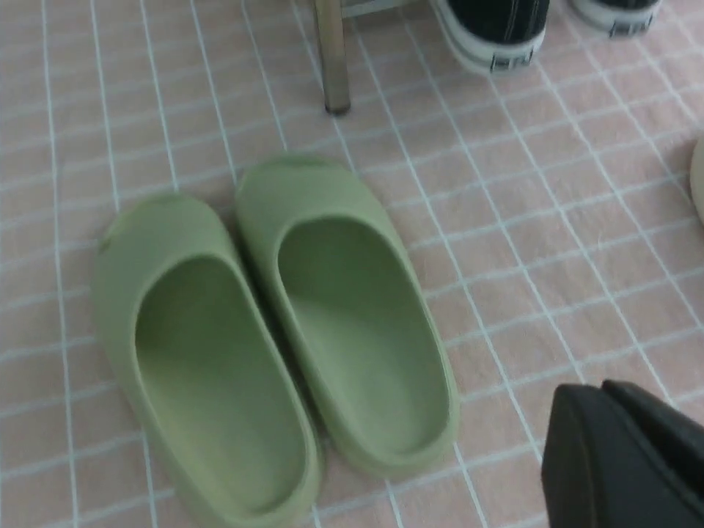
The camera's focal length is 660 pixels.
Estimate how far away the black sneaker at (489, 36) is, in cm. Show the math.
Real size ≈ 6.9 cm
Edge pixels: (445, 36), (543, 36)
Size in pixels = 543 − 445 = 98 px
Depth = focal length × real size / size in pixels = 660 × 6.9 / 98 = 46.5 cm
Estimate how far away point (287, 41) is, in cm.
63.0
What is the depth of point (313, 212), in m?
0.42
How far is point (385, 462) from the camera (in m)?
0.39
